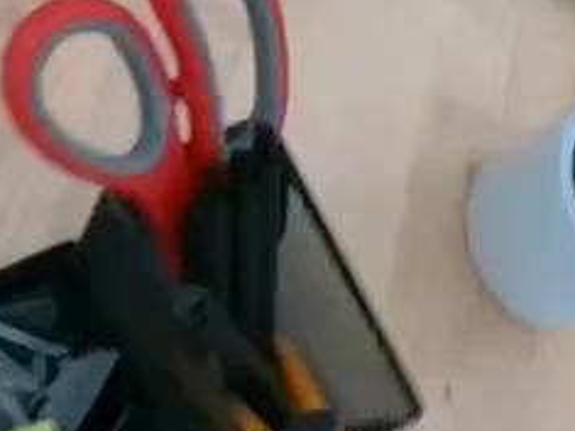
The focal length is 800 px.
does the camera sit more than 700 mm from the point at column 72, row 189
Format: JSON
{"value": false}
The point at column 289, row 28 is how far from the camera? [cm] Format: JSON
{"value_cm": 37.1}
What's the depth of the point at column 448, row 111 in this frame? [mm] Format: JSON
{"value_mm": 392}
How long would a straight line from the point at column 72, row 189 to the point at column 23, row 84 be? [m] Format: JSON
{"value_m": 0.136}
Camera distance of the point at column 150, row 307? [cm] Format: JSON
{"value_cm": 22.7}
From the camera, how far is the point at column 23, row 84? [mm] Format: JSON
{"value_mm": 181}
